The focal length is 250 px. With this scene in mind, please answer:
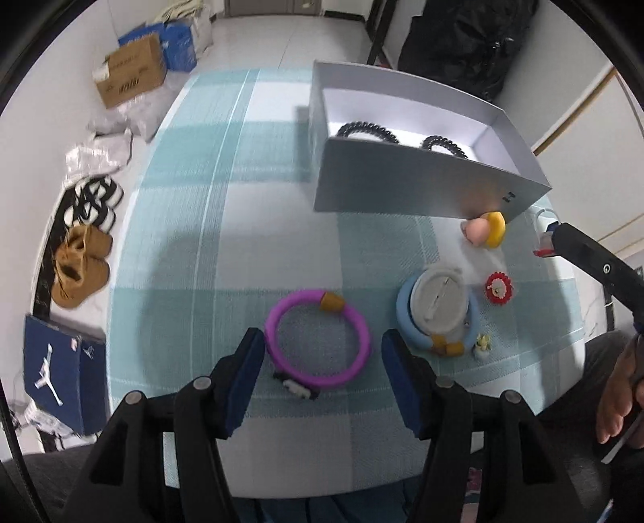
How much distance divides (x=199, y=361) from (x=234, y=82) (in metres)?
0.264

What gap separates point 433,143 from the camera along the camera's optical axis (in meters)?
0.188

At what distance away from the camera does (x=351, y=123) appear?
0.584 feet

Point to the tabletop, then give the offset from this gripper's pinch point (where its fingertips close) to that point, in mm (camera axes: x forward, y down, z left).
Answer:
[281, 209], offset (22, -76, 25)

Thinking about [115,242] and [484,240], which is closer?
[484,240]

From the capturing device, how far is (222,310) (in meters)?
0.129

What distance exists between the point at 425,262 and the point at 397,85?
0.140 m

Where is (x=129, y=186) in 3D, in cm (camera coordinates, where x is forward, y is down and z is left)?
(58.5, -28.4, 62.2)

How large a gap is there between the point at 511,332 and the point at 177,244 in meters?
0.246

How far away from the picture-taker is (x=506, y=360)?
5.47 inches

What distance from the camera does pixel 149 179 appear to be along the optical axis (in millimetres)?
146

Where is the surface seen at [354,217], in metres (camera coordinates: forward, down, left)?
(0.157, -0.037, -0.021)

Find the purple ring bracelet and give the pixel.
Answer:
(317, 345)

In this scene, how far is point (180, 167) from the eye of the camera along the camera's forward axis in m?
0.152

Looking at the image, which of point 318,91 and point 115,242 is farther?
point 115,242

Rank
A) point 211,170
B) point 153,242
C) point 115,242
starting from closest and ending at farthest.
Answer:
1. point 153,242
2. point 211,170
3. point 115,242

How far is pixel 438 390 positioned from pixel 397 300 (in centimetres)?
7.3

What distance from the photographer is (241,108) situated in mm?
180

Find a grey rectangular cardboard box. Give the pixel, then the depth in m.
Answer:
(402, 181), 0.127 m

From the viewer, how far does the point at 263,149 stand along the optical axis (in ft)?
0.547
